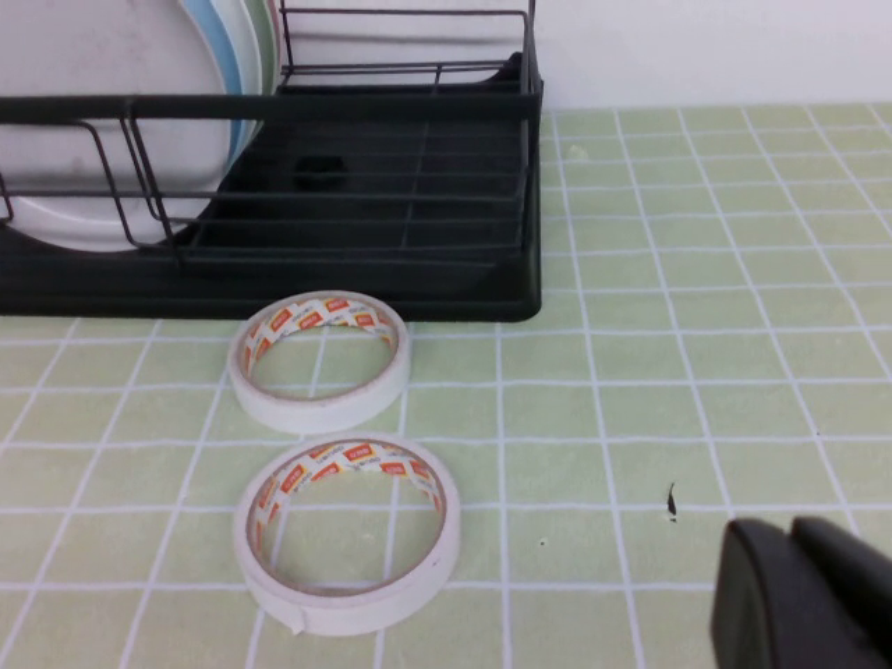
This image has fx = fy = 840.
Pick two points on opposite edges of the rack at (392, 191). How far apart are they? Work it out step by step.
True size ~ 24.2 cm
Edges: (99, 158), (538, 161)
Apparent size = sqrt((538 - 99)**2 + (161 - 158)**2) = 439 px
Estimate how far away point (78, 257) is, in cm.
48.5
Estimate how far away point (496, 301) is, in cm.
47.4
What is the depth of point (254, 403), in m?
0.417
